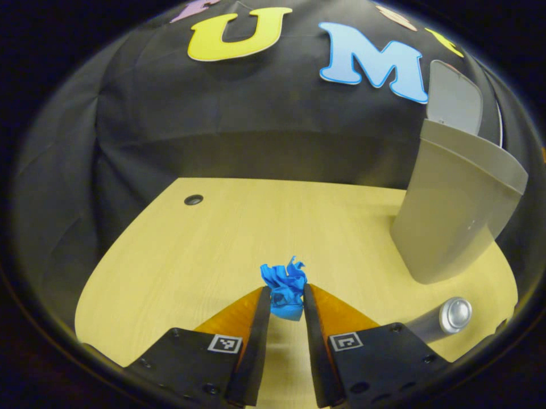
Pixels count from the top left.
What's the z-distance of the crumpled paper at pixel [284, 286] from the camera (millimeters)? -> 147 millimeters
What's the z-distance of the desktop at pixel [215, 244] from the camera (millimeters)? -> 372 millimeters
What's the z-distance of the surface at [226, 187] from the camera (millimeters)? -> 573 millimeters
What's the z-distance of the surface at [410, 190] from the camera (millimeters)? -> 292 millimeters
